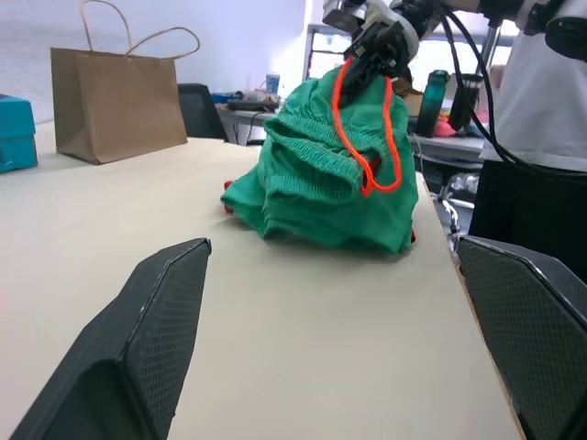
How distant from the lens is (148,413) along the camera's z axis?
61 millimetres

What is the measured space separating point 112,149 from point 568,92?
84.2cm

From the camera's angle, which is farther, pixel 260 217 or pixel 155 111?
pixel 155 111

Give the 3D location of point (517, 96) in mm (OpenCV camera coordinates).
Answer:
(473, -256, 746)

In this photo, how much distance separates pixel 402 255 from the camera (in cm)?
37.8

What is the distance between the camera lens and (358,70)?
1.310 ft

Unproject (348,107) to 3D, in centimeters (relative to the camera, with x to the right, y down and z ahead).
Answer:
(6.2, -12.3, 40.0)

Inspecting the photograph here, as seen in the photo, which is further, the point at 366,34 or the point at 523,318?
the point at 366,34

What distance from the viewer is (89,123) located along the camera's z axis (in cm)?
54.0

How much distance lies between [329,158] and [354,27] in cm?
22.6

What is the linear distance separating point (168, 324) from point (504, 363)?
7.2 cm

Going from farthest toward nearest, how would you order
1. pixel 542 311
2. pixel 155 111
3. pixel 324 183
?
pixel 155 111
pixel 324 183
pixel 542 311

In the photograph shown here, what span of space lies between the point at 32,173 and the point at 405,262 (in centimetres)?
52.3

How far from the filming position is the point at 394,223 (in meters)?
0.37

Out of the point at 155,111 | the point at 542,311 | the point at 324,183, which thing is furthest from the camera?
the point at 155,111

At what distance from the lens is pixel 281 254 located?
13.96 inches

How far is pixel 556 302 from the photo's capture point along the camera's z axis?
0.06 meters

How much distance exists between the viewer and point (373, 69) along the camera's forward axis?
1.320ft

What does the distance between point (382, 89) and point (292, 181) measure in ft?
0.52

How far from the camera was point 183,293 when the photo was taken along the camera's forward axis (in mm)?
79

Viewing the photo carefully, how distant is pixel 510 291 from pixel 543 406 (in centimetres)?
2.2

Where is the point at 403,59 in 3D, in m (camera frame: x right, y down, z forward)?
(0.125, -0.180, 0.404)
